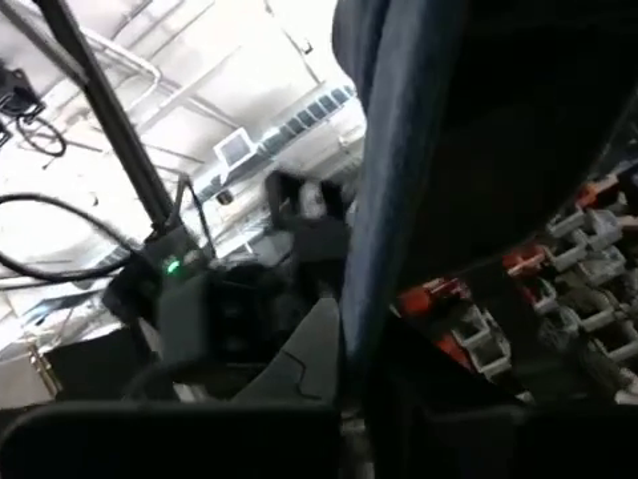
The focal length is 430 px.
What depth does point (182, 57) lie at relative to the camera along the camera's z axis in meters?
2.912

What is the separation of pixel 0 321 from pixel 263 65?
3425mm

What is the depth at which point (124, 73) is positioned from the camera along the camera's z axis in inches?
108.31

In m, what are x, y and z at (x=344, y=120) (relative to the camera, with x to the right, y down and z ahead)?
(0.240, -1.128, 4.093)

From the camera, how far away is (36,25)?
621 mm

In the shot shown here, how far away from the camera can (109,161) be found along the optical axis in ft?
10.528

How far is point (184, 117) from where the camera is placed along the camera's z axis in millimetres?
3423

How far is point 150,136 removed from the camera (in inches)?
133.09

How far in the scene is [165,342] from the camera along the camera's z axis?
21.2cm

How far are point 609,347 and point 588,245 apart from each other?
1.501 feet

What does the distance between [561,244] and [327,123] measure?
8.506ft

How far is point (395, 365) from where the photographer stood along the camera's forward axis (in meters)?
0.071

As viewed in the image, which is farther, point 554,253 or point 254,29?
point 254,29

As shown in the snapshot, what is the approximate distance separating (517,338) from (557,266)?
1.621 m

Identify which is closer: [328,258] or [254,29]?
[328,258]

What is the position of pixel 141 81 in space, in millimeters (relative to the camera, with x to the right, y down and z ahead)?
(-1219, -1080, 2888)

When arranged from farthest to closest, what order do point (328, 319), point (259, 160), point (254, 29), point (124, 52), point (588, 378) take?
point (259, 160) > point (254, 29) > point (124, 52) > point (588, 378) > point (328, 319)

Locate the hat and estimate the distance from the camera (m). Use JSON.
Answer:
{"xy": [366, 313], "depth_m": 0.080}
